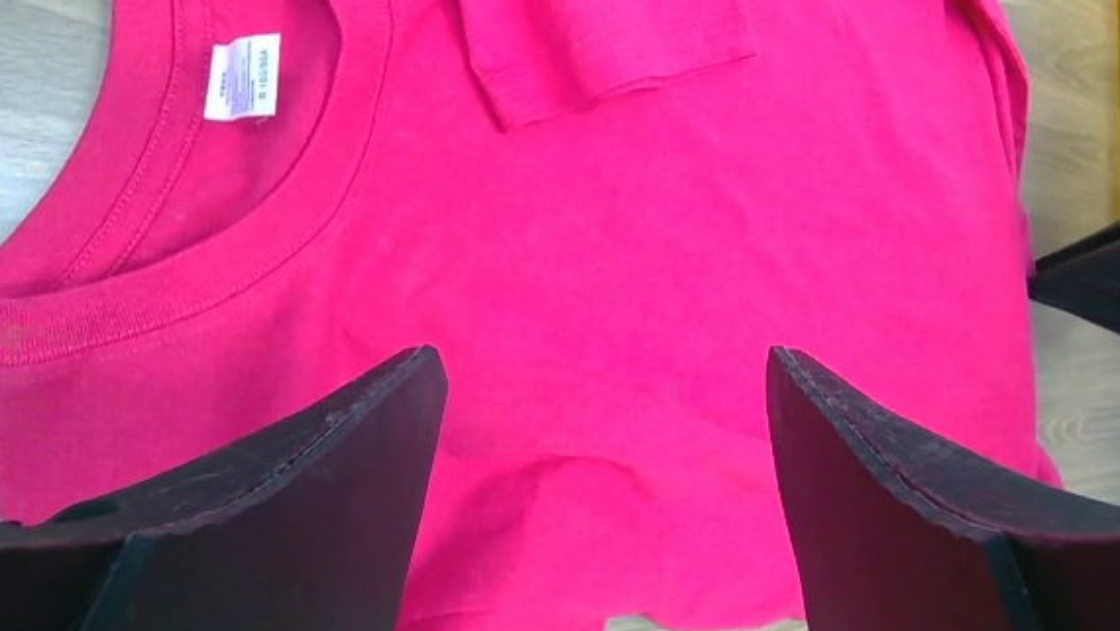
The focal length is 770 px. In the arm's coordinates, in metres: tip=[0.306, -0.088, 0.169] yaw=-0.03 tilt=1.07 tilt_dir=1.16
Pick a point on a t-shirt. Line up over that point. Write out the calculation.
T-shirt: pixel (649, 89)
Spot straight below the gripper: (379, 345)
Gap right in the picture ~ 0.118 m
Gap up in the picture ~ 0.113 m
Picture right, in the arm's axes = (cos(yaw), sin(yaw)) = (cos(-0.03), sin(-0.03)) = (1.000, -0.030)
Picture up, in the arm's axes = (-sin(yaw), cos(yaw)) = (0.030, 1.000)
Move = gap right * picture right + gap up * picture up = 0.118 * (1.000, -0.030) + 0.113 * (0.030, 1.000) = (0.121, 0.109) m
Goal = tip + move = (0.306, -0.088) + (0.121, 0.109) = (0.427, 0.021) m
Length of the move = sqrt(0.121**2 + 0.109**2) = 0.163 m
Lined up to begin with (within 0.02 m)? 0.163 >= 0.02, so no
